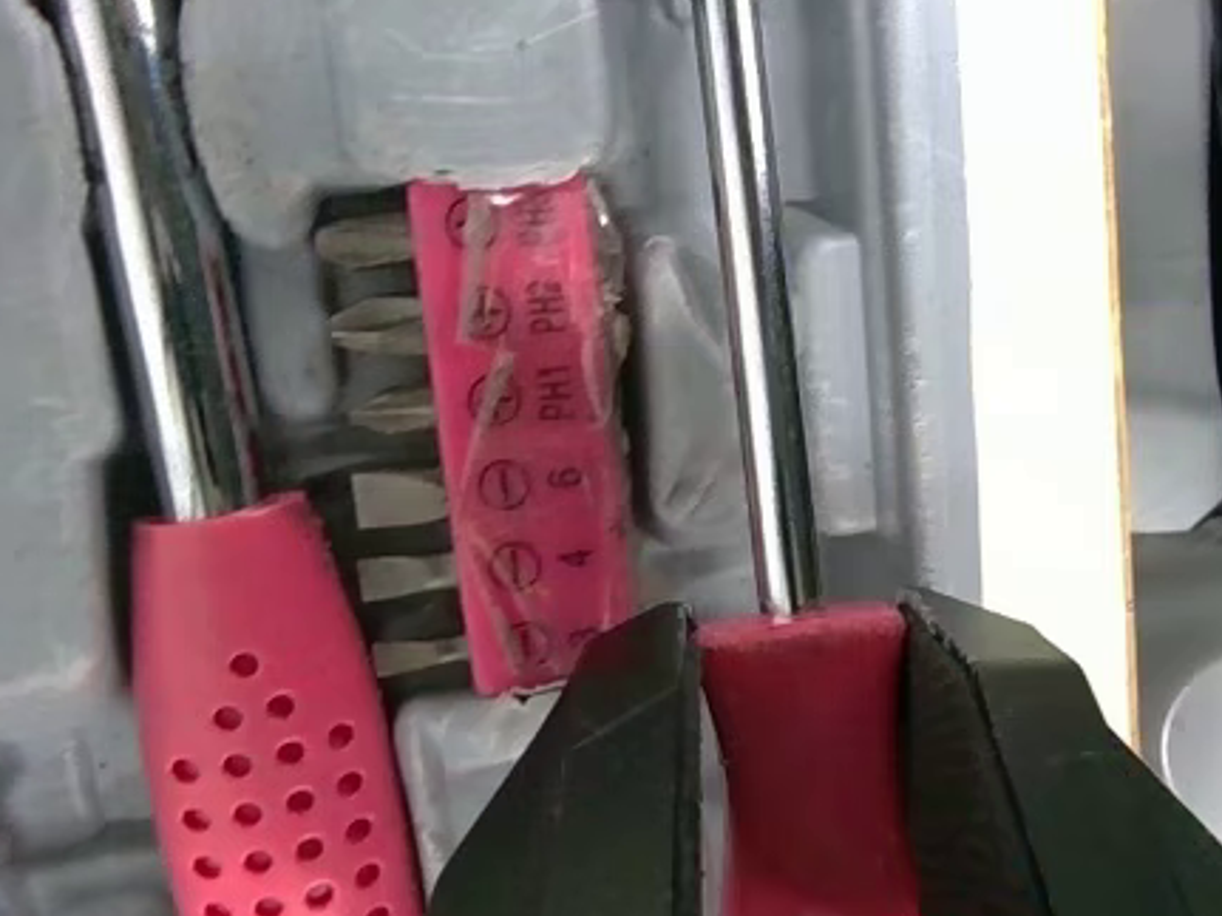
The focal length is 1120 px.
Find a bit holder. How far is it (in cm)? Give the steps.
Location: (508, 423)
Edge pixels: (436, 443), (619, 418)
Apparent size = sqrt((619 - 436)^2 + (443 - 418)^2) = 185 px
Actual size ≈ 1.7 cm
Distance from the camera = focal length * actual size / apparent size = 1120 * 1.7 / 185 = 10.3 cm
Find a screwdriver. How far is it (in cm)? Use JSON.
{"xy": [741, 296], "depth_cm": 10.0}
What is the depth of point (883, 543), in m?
0.118
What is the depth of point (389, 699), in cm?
10.8
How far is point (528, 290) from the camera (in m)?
0.101
